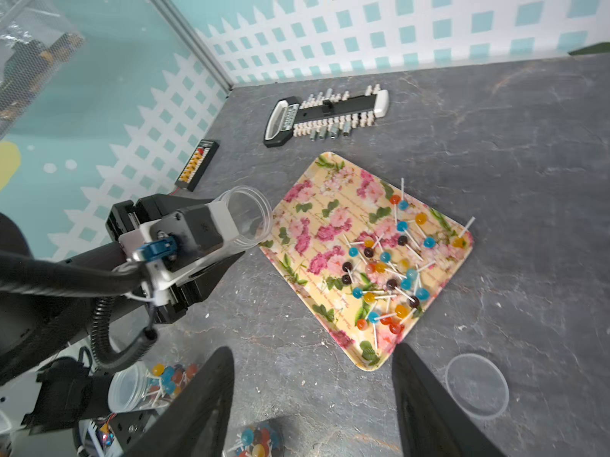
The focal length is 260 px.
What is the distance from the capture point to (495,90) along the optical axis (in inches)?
15.61

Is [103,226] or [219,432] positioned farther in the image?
[103,226]

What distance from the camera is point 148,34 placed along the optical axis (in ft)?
2.229

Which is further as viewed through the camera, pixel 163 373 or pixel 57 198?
pixel 57 198

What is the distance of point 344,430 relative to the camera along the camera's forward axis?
0.317m

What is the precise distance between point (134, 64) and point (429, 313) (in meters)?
0.864

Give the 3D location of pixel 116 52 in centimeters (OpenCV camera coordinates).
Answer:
(-47.1, -41.1, 63.8)

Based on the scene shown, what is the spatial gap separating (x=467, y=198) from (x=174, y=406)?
0.396 meters

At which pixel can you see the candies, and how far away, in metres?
(384,269), 0.355 metres

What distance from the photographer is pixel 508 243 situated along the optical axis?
12.25 inches

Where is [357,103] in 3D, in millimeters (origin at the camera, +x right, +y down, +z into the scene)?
(107, -236, 508)

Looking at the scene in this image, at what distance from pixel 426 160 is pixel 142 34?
2.544ft

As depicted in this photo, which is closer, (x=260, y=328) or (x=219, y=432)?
(x=219, y=432)

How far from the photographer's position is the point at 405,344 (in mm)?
92

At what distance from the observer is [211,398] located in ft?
0.257

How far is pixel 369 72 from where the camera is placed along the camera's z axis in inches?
23.27

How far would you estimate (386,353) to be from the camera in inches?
12.40

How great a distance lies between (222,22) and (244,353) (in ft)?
2.455
